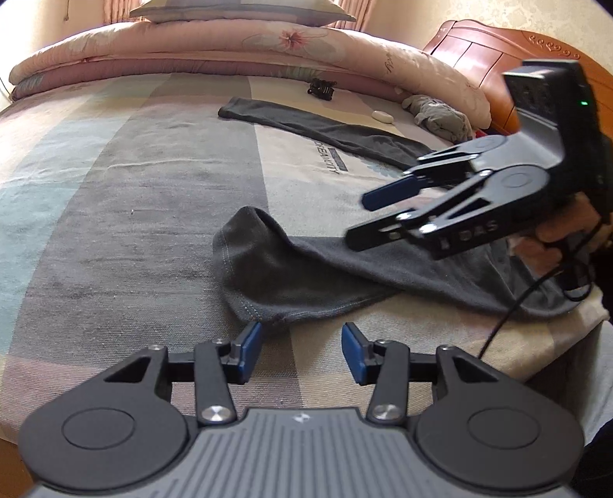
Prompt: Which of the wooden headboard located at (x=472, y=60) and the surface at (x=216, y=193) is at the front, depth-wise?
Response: The surface at (x=216, y=193).

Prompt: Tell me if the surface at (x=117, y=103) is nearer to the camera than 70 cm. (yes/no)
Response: Yes.

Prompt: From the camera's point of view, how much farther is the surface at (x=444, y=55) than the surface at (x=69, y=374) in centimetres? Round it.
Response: 118 cm.

